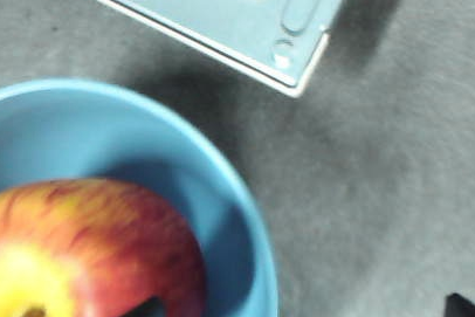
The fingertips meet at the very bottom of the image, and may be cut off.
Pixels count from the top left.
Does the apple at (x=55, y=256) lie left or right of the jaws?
Left, I think.
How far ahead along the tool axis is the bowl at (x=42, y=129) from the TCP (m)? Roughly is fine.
0.06 m along the approach axis.
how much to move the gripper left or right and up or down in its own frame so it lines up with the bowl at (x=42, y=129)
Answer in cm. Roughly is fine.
Move the gripper 8 cm left and 3 cm up.
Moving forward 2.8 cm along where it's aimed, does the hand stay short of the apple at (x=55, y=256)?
nope
